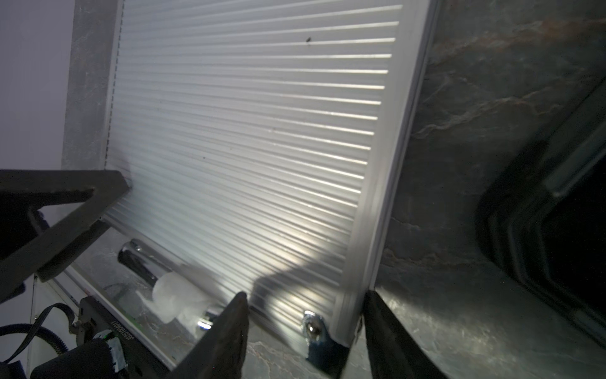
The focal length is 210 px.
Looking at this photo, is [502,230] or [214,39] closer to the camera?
[502,230]

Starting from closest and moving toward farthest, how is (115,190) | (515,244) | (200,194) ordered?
(515,244) → (200,194) → (115,190)

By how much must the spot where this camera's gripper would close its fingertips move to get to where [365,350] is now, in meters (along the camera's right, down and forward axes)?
(0.038, 0.050, 0.042)

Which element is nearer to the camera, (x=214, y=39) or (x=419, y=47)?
(x=419, y=47)

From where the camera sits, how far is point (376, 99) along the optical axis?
0.253 ft

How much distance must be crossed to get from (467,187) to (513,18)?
81mm

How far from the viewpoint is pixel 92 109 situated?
0.32 meters

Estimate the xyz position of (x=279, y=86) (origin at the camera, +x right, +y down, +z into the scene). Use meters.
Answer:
(-0.011, -0.041, 0.096)

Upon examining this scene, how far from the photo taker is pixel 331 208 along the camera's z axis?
0.276 ft

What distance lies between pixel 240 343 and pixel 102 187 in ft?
0.41

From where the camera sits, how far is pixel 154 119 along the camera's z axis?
13.1 cm

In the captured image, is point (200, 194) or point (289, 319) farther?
point (200, 194)

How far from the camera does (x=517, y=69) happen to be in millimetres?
105

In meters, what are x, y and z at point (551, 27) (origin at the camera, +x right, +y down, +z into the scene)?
(0.117, -0.069, 0.100)

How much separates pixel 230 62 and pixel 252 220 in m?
0.08

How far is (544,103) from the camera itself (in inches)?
3.96

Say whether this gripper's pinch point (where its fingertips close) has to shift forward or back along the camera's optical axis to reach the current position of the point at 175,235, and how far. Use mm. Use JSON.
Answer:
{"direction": "forward", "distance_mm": 23}

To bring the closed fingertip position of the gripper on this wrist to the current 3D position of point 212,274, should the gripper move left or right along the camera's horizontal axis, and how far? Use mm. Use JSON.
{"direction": "left", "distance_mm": 47}

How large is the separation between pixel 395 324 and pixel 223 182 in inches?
3.63

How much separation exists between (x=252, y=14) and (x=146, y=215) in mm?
122

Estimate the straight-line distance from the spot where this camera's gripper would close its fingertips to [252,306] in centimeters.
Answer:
2.5

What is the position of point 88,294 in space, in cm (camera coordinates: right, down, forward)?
(-31.7, 15.1, 31.0)

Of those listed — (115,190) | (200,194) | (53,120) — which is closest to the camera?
(200,194)

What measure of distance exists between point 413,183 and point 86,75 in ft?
1.56

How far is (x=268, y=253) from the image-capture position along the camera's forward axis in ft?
0.31

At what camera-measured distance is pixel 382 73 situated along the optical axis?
7.6 cm

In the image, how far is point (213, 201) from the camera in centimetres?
10.9
